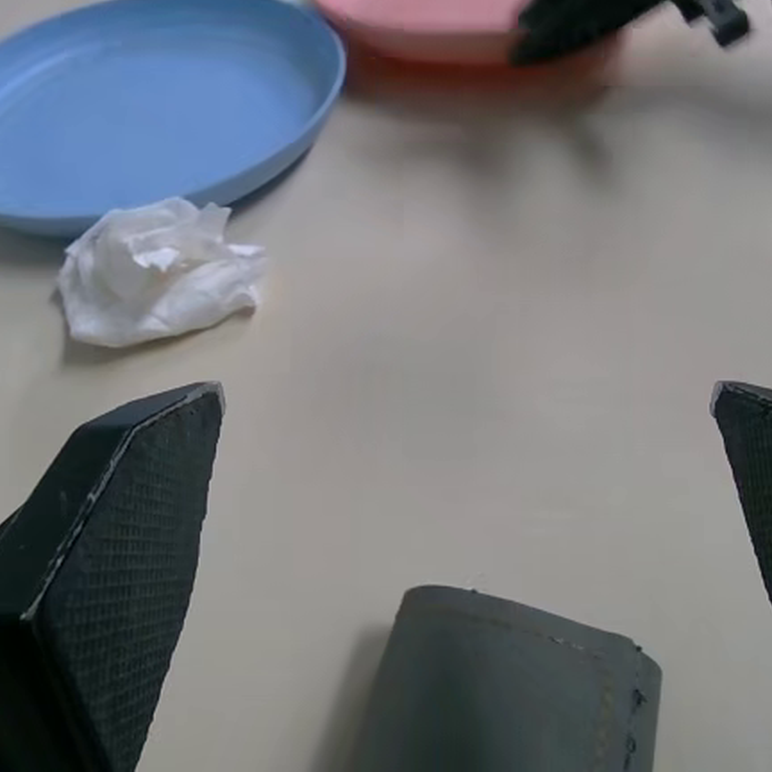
Planning a pinch grasp: is the white tissue narrower than the 1.8 centimetres finger gap? no
If you stretched a string from the white tissue located at (151, 272) straight to the light blue plate located at (124, 102), how long would it be? 16.1 centimetres
how far away is the white tissue from the camera in this shot 24.0 centimetres
wondering how long the white tissue is 7.5 centimetres
